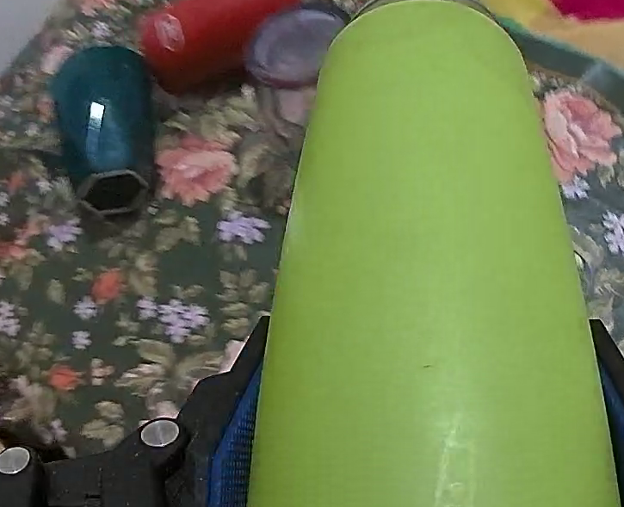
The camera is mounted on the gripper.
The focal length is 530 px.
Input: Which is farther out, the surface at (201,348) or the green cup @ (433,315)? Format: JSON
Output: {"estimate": "surface at (201,348)"}
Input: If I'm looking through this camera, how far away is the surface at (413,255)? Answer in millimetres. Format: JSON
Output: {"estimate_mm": 80}
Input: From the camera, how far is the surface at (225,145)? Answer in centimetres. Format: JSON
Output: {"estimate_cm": 33.3}
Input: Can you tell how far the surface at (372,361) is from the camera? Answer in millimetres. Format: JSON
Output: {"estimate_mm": 74}
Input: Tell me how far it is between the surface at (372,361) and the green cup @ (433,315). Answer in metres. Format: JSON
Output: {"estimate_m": 0.011}
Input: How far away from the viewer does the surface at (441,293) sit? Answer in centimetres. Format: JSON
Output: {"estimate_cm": 7.6}
